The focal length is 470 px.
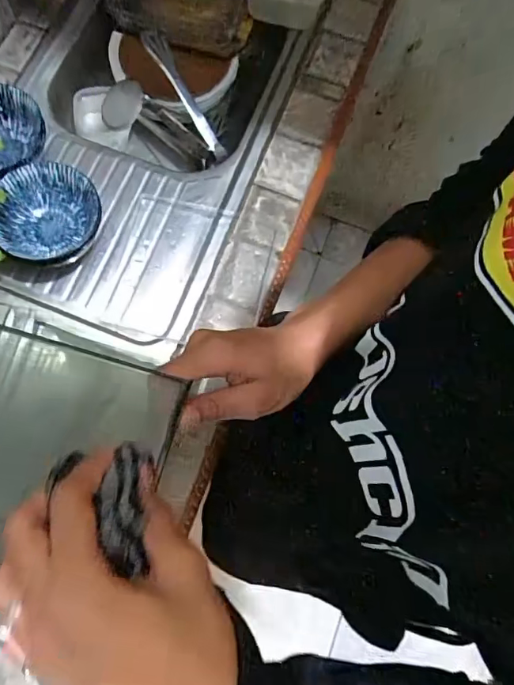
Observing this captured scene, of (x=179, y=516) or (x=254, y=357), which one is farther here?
(x=179, y=516)

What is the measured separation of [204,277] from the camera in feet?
2.245

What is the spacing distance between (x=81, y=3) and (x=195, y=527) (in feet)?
2.812

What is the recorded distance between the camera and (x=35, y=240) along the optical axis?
2.120ft

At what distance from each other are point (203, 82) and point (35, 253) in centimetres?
52.7

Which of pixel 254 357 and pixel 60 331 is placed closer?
pixel 254 357

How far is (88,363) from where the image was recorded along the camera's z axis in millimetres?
630

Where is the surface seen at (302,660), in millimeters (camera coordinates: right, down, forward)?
(25, 199, 312)

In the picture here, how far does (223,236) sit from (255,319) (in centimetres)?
13.7

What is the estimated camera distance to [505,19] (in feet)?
3.099

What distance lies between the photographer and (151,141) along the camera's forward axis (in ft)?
2.814

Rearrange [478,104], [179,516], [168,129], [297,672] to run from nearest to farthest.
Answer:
[297,672] < [179,516] < [168,129] < [478,104]

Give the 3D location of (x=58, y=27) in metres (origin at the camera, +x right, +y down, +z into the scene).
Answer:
(-0.362, -0.568, 0.771)

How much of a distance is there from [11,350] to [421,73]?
101.1 cm

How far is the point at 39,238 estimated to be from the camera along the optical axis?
2.136ft

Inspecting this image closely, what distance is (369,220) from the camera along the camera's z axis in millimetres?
1650

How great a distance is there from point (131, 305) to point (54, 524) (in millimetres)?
485

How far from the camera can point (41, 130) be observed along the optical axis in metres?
0.643

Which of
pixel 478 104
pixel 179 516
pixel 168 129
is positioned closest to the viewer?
pixel 179 516

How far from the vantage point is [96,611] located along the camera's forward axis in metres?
0.202

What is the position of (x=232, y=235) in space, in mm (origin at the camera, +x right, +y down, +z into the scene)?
(-45, -165, 697)

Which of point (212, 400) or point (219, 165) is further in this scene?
point (219, 165)

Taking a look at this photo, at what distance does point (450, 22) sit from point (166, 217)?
0.701 metres
